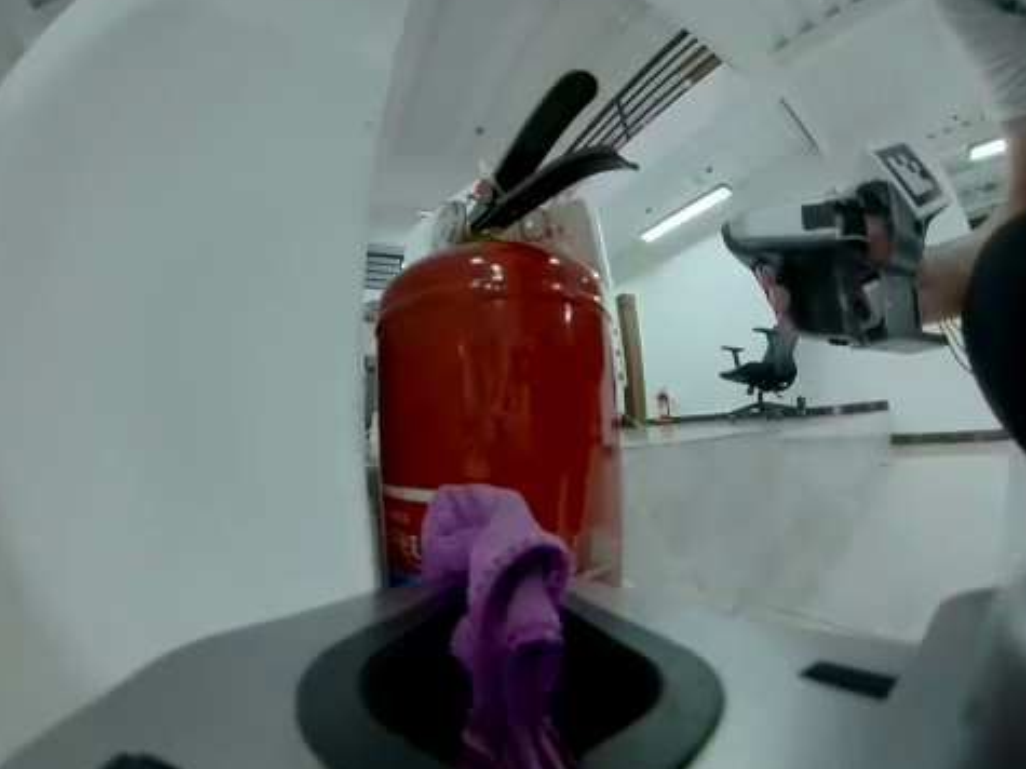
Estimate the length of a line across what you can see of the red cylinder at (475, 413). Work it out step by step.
Actual span ≈ 10.4 cm
Opposite edges: (378, 416), (616, 411)
Apparent span = √((616 − 378)² + (416 − 411)²) = 238 px
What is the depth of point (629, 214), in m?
3.274
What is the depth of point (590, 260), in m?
0.190
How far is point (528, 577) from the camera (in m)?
0.089
